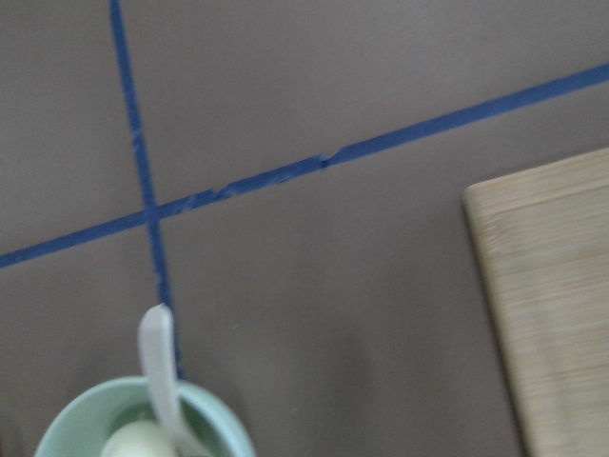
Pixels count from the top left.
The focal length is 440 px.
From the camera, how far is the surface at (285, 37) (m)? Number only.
0.304
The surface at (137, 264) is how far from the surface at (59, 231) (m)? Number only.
0.071
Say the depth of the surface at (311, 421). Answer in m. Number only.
0.273
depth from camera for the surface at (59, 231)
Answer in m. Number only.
0.329
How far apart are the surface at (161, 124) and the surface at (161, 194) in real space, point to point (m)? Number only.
0.052
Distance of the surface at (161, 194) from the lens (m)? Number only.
0.313
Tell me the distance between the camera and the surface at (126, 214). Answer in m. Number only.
0.317
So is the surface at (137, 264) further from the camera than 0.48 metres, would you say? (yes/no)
No
